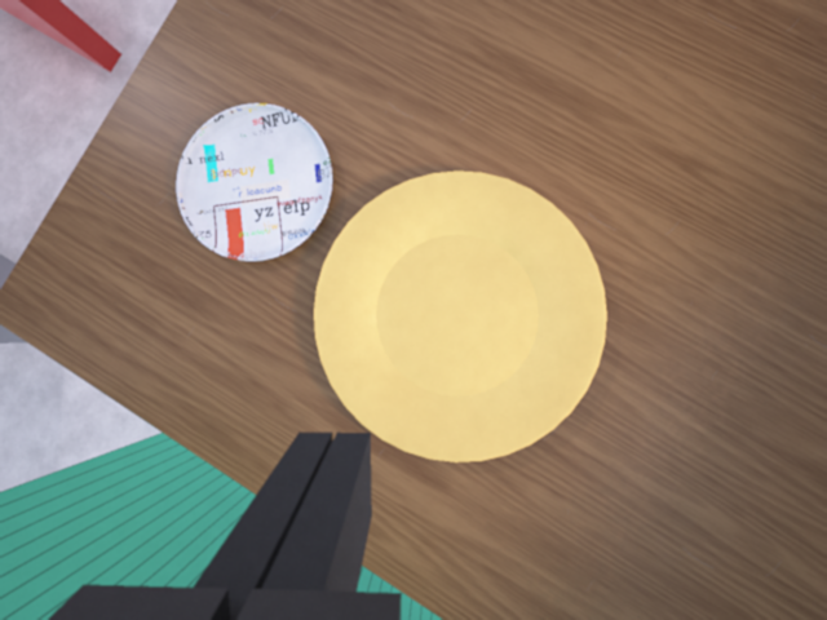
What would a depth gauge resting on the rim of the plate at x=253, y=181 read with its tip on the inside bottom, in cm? 0.8
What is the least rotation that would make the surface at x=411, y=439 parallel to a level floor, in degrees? 12
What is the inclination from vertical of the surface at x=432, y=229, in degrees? 72
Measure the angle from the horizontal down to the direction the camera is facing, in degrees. 85
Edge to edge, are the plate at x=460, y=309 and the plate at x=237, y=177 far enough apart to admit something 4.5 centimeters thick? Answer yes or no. no
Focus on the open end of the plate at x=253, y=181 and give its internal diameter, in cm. 14.2
